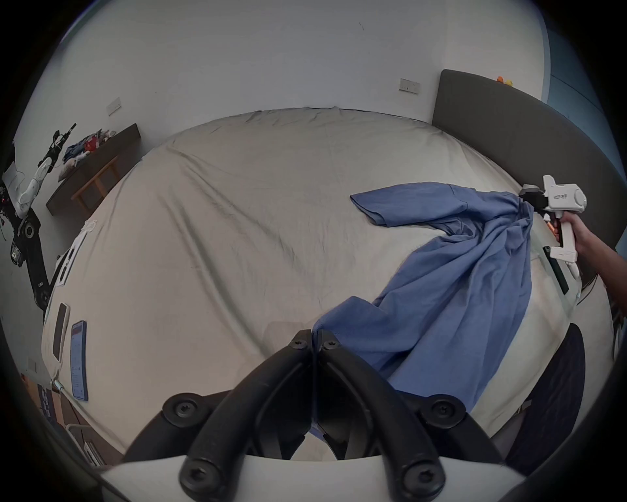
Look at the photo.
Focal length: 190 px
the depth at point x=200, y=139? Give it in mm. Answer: 654 mm, roughly.
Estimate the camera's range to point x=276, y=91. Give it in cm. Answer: Roughly 86.5 cm.
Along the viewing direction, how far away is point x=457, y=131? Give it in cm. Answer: About 82.3 cm from the camera.
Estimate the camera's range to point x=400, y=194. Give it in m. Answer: It's about 0.307 m away.
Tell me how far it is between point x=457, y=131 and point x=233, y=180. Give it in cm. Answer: Around 138.7 cm, point to point.
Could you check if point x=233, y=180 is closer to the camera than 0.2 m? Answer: No
